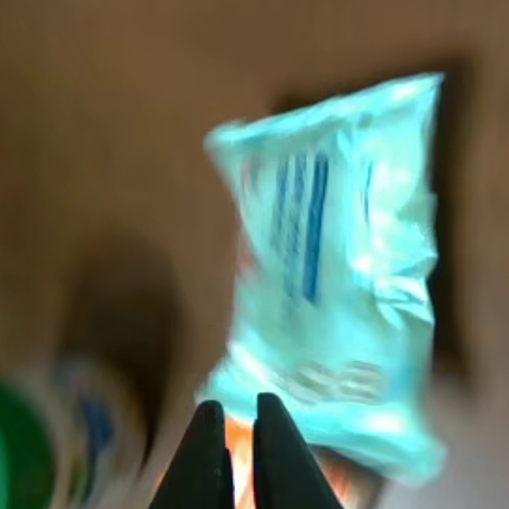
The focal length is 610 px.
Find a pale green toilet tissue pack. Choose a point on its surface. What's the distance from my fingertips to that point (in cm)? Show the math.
Where the fingertips would meet: pixel (224, 450), depth ≈ 9.5 cm
Pale green toilet tissue pack: pixel (325, 169), depth ≈ 22.5 cm
Forward = object depth − fingertip depth = 22.5 − 9.5 = 13.0 cm
Right of the fingertips ≈ 3.7 cm
Down from the fingertips ≈ -5.6 cm
Distance = √(forward² + right² + down²) = √(13.0² + 3.7² + (-5.6)²) = 14.6 cm
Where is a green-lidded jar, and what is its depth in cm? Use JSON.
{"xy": [19, 446], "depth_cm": 21.4}
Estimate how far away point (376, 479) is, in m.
0.227
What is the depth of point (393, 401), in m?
0.213
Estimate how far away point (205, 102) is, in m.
0.274
